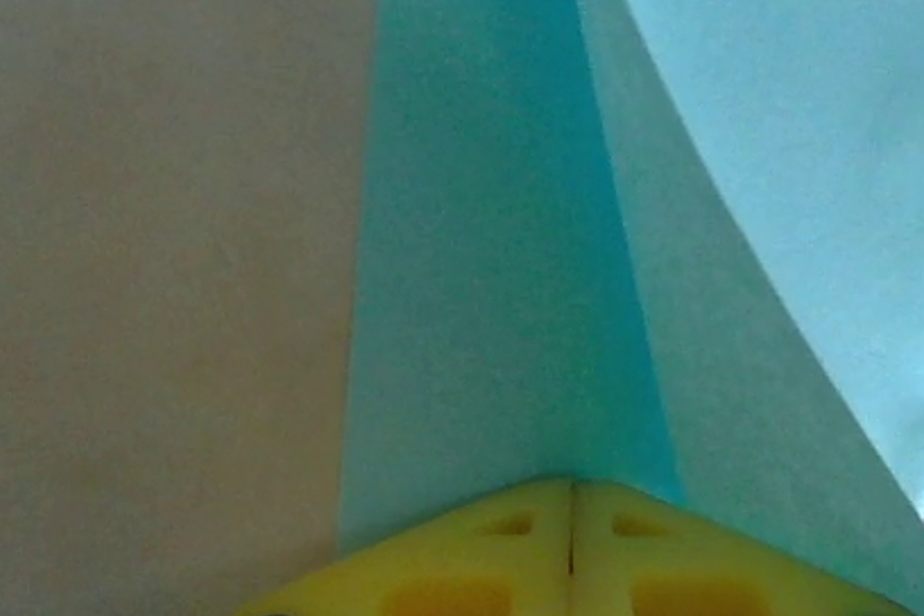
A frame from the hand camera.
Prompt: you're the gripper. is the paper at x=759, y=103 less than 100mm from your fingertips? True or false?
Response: true

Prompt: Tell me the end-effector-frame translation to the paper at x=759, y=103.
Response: right 18mm, up 42mm and forward 14mm

